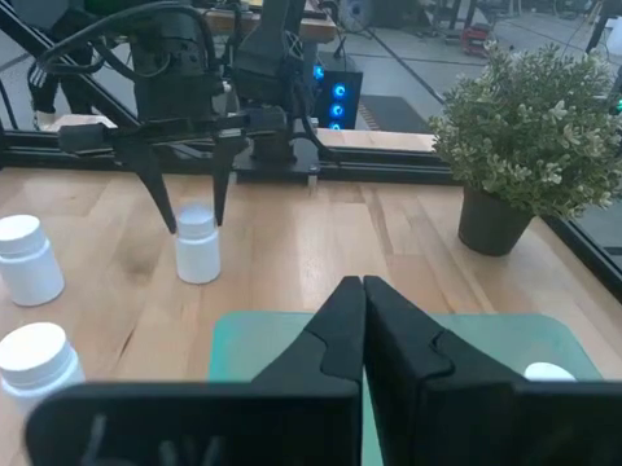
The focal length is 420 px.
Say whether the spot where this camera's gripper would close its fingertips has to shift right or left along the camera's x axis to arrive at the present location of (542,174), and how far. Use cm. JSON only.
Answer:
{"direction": "right", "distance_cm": 18.9}

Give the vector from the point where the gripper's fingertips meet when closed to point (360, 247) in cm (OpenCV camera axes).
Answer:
(4.2, -0.2, 36.5)

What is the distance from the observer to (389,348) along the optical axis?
7.7 cm

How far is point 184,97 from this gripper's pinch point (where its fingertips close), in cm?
28.0

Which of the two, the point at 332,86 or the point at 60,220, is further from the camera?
the point at 332,86

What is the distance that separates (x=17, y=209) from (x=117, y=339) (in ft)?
0.806

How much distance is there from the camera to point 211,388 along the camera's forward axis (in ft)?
0.116

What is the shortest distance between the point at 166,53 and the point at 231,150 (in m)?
0.088

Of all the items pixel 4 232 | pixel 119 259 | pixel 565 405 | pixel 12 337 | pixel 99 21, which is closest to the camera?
pixel 565 405

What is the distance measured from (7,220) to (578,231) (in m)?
0.598

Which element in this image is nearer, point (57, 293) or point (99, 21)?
point (99, 21)

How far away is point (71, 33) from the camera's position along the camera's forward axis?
308mm

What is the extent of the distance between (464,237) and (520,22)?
4.814 metres

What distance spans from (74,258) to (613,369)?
1.667ft

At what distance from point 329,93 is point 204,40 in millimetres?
2345

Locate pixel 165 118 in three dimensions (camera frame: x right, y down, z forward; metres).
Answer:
(-0.115, -0.091, 0.338)

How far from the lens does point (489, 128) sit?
0.386 m

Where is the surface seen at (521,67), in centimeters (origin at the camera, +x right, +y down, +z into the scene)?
(19.5, -15.3, 38.4)

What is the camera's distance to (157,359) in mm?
331

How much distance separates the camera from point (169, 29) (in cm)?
31.6

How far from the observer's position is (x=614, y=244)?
2.176m

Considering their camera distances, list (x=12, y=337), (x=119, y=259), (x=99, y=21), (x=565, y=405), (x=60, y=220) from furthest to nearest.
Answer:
(x=60, y=220)
(x=119, y=259)
(x=99, y=21)
(x=12, y=337)
(x=565, y=405)

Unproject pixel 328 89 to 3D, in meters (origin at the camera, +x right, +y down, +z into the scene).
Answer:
(0.106, -0.860, 2.540)

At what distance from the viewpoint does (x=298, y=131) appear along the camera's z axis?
594mm

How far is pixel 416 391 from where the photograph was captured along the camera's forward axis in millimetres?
64

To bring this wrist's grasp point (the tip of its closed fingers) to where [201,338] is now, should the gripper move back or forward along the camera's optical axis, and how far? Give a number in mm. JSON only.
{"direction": "forward", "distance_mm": 243}

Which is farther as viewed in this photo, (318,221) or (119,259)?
(318,221)
